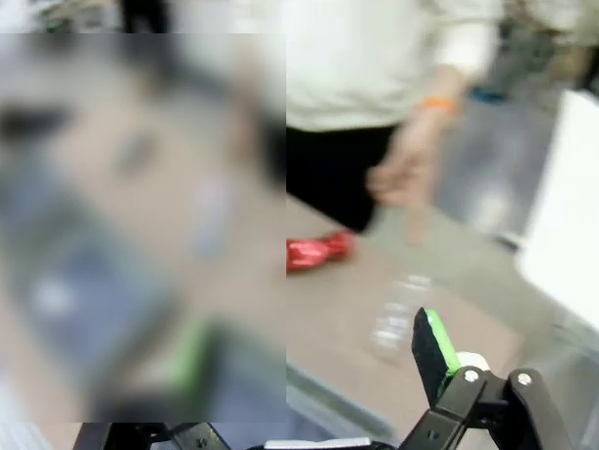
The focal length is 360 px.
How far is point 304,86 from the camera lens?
0.630 metres

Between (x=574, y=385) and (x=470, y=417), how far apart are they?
188.4 cm

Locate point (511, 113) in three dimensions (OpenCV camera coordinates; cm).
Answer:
(187.8, -99.9, 269.6)

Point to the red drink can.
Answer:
[318,252]

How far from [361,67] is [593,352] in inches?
71.65

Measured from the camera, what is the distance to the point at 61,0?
2828 millimetres

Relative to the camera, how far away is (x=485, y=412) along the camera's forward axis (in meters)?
0.083

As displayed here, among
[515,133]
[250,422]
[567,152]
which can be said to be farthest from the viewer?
[515,133]

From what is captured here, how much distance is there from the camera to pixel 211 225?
626 mm

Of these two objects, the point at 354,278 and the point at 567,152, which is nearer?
the point at 354,278

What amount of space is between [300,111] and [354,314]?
1.300 ft

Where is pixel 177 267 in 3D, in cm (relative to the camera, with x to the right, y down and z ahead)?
(-20.0, 6.9, 56.7)

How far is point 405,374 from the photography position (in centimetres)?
47.0

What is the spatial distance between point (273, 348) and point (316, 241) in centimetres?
17.8

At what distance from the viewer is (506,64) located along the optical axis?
2582mm

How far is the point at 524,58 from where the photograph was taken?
244.5cm

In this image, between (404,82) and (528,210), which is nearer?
(404,82)

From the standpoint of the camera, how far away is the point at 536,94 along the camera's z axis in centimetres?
254.4
